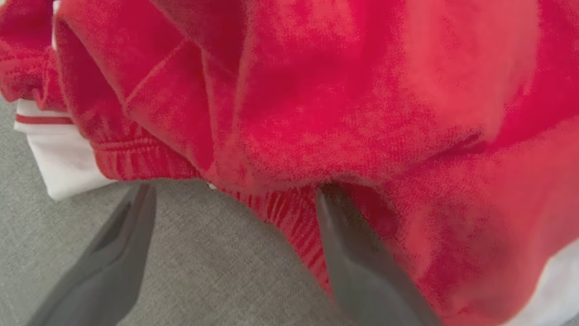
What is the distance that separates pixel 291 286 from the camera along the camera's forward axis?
0.413 ft

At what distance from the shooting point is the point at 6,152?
174 millimetres

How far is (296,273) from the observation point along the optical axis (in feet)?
0.421

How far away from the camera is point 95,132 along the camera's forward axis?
13.7 centimetres

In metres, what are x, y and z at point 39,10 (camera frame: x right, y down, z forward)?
(-0.098, -0.060, 0.153)

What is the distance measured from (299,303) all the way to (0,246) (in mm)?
121

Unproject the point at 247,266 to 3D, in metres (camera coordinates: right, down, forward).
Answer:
(-0.013, 0.034, 0.130)

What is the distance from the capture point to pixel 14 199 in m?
0.159

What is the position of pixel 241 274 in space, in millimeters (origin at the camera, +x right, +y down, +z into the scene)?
(-15, 36, 129)

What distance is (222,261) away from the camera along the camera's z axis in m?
0.131

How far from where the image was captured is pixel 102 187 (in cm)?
15.5

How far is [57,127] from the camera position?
0.150 meters

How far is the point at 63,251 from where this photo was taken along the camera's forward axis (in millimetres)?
141
